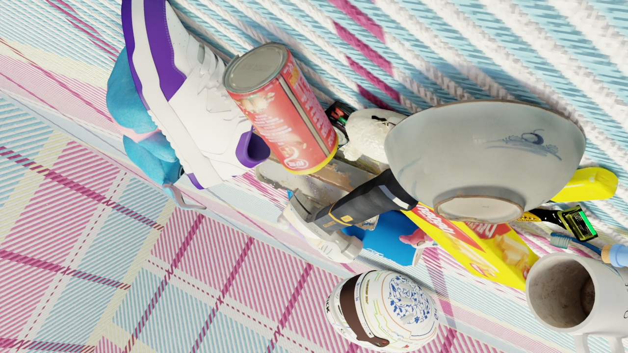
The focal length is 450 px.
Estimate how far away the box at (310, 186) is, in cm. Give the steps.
Edge pixels: (256, 166), (377, 222)
True size across the line of sight ≈ 19.8 cm
Size in pixels = sqrt((377 - 256)^2 + (222 - 166)^2) = 133 px
Distance = focal length * true size / size in pixels = 450 * 19.8 / 133 = 67.0 cm
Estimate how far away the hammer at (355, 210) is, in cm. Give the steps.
Edge pixels: (306, 241), (389, 168)
True size across the line of sight ≈ 14.0 cm
Size in pixels = sqrt((389 - 306)^2 + (241 - 168)^2) = 111 px
Distance = focal length * true size / size in pixels = 450 * 14.0 / 111 = 56.8 cm
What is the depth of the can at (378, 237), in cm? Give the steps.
Edge pixels: (341, 229), (416, 264)
True size across the line of sight ≈ 13.5 cm
Size in pixels = sqrt((416 - 341)^2 + (264 - 229)^2) = 83 px
Distance = focal length * true size / size in pixels = 450 * 13.5 / 83 = 73.2 cm
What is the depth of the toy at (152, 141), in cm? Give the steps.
Edge pixels: (121, 51), (199, 209)
True size across the line of sight ≈ 22.9 cm
Size in pixels = sqrt((199 - 121)^2 + (209 - 51)^2) = 176 px
Distance = focal length * true size / size in pixels = 450 * 22.9 / 176 = 58.6 cm
